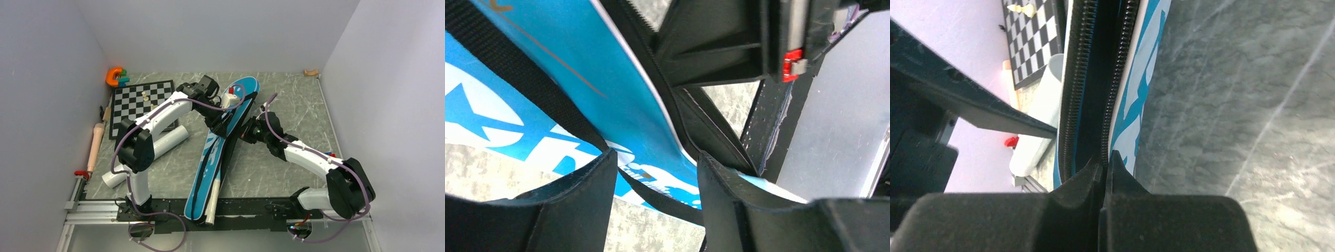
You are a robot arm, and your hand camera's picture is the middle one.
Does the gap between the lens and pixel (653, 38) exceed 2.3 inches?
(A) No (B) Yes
B
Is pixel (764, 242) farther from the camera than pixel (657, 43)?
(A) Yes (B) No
B
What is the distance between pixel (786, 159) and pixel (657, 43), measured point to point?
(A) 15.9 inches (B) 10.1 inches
A
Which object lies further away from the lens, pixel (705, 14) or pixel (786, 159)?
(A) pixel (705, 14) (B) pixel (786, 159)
B
